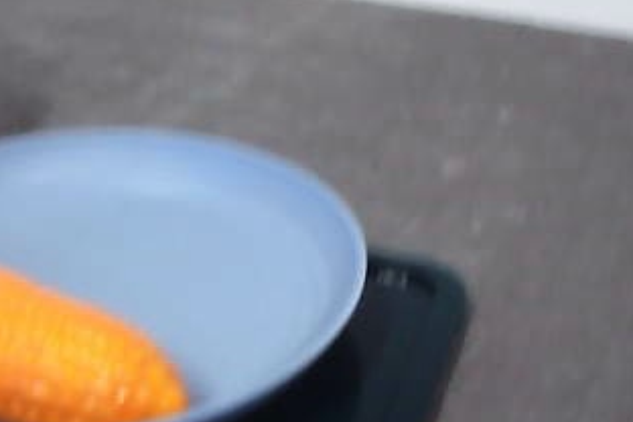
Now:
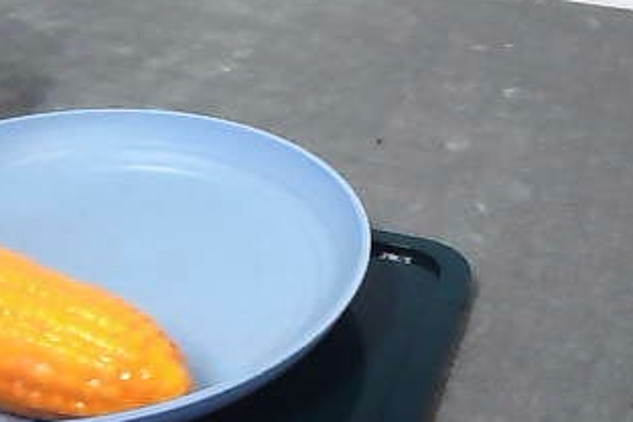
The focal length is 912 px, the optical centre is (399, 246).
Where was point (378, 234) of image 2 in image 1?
[374, 253]
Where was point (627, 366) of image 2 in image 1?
[623, 384]
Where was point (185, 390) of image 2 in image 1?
[182, 408]
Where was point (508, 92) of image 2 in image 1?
[504, 115]
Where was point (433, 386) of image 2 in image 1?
[429, 404]
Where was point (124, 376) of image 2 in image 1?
[121, 394]
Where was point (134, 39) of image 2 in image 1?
[134, 62]
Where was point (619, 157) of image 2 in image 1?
[614, 178]
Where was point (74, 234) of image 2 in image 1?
[72, 253]
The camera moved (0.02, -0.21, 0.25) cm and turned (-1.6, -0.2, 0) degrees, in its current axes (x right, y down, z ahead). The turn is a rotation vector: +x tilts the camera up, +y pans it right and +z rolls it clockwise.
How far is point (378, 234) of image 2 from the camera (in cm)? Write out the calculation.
Match in image 1: (374, 253)
Lens distortion: small
Without the rotation = (374, 253) rotated by (1.6, 0.2, 0) degrees = (377, 228)
Parallax in y = 228 - 234 = -6 px, too small to triangulate
Depth by eye ≈ 38.4 cm
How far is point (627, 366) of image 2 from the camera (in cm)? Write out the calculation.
Match in image 1: (623, 384)
Lens distortion: small
Without the rotation = (623, 384) rotated by (1.6, 0.2, 0) degrees = (626, 358)
Parallax in y = 358 - 366 = -8 px, too small to triangulate
Depth by eye ≈ 32.9 cm
